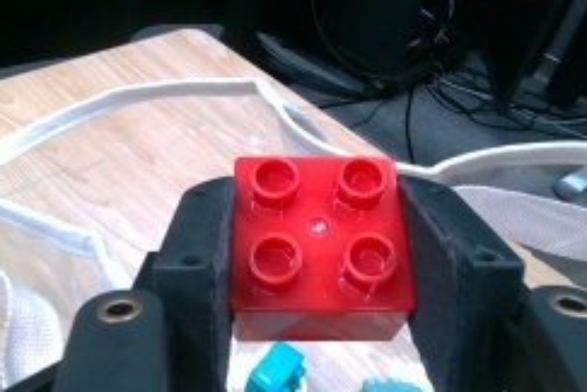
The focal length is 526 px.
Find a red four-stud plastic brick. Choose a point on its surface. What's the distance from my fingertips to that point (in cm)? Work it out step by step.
Where the fingertips would meet: pixel (313, 222), depth ≈ 11.2 cm
Red four-stud plastic brick: pixel (317, 238), depth ≈ 9.8 cm
Forward = object depth − fingertip depth = 9.8 − 11.2 = -1.4 cm
Right of the fingertips ≈ 0.0 cm
Down from the fingertips ≈ 0.2 cm
Total distance = √(forward² + right² + down²) = √((-1.4)² + 0.0² + 0.2²) = 1.4 cm
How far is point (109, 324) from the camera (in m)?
0.064
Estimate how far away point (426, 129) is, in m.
1.759
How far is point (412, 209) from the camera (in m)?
0.094
